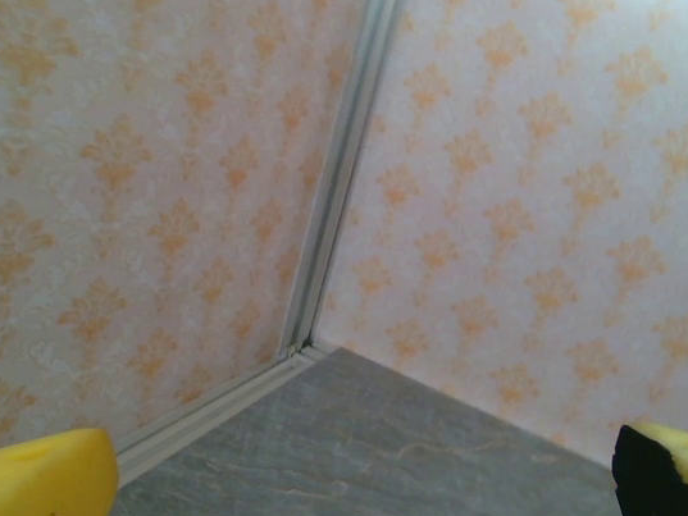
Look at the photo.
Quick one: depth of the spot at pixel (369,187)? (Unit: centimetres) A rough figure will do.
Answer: Approx. 67 cm.
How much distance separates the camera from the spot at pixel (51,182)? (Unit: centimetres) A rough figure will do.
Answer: Approx. 33 cm.
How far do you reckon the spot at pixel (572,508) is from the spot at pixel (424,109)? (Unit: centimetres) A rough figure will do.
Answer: Approx. 46 cm.
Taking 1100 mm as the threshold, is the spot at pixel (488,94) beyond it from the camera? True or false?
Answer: False.
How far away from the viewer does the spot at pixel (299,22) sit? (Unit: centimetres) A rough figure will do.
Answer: Approx. 50 cm.
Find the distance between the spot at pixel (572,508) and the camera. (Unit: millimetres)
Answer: Approx. 458 mm.
